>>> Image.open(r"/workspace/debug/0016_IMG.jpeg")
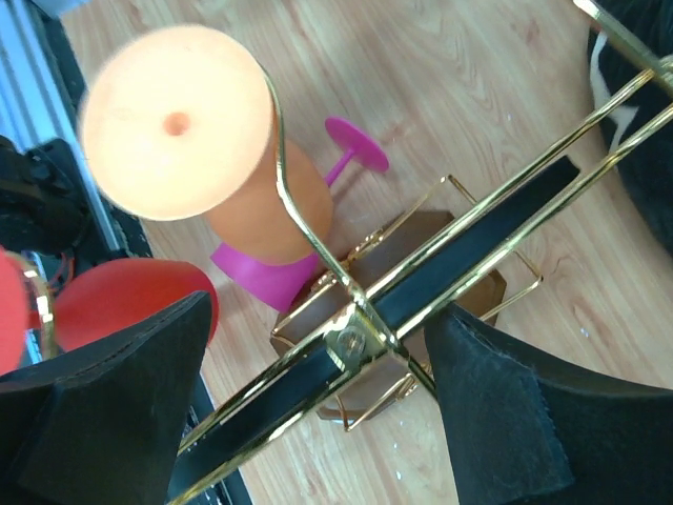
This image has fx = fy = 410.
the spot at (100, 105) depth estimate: 15.4 cm.
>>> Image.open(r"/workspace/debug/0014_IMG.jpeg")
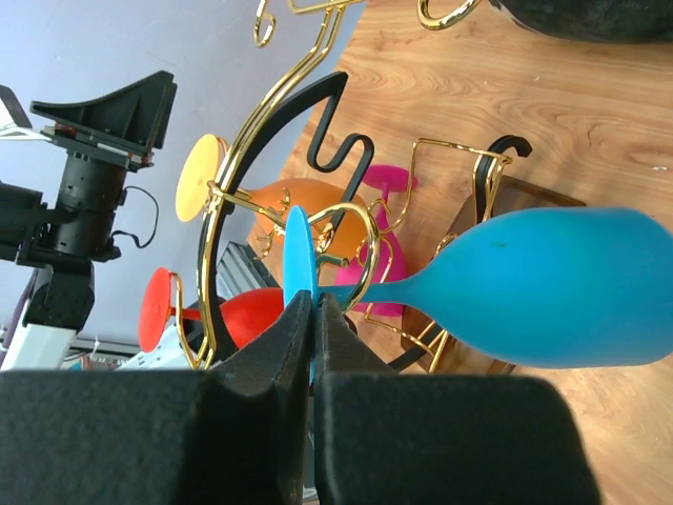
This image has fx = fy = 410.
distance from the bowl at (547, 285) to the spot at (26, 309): 49.3 cm.
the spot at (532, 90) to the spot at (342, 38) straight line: 49.5 cm.
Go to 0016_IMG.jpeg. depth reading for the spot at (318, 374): 11.6 cm.
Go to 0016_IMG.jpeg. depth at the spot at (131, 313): 23.8 cm.
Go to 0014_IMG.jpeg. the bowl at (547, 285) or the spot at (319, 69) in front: The bowl at (547, 285).
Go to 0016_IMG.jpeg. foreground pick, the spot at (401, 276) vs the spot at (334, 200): The spot at (401, 276).
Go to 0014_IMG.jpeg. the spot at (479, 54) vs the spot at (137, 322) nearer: The spot at (479, 54).
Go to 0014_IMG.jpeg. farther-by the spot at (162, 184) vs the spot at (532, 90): 33.4 cm.
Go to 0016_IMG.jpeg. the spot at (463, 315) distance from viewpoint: 11.9 cm.
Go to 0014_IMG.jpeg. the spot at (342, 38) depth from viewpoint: 81.3 cm.
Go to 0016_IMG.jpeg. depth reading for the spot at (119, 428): 8.7 cm.
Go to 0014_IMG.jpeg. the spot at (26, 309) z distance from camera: 43.0 cm.
